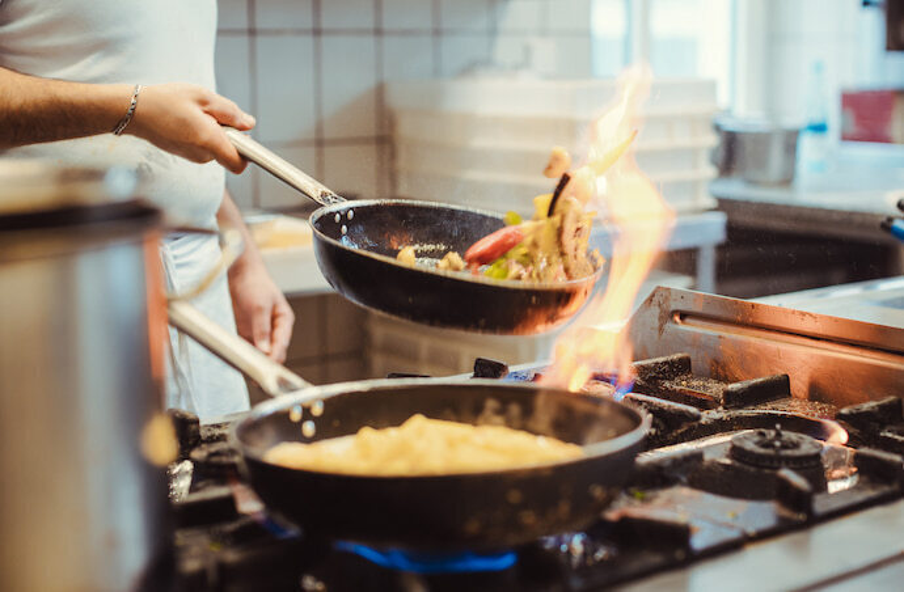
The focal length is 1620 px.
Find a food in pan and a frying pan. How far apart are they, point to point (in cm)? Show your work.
Food in pan: pixel (423, 451), depth ≈ 110.3 cm
Frying pan: pixel (433, 494), depth ≈ 105.4 cm
Difference in the image plane ≈ 2.4 cm
Depth difference = 110.3 − 105.4 = 4.9 cm
Total distance = √(difference in the image plane² + depth difference²) = √(2.4² + 4.9²) = 5.5 cm
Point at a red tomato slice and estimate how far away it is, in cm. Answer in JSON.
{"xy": [494, 245], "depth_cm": 134.4}
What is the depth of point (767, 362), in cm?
143.3
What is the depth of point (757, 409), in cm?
135.7
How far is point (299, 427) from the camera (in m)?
1.207
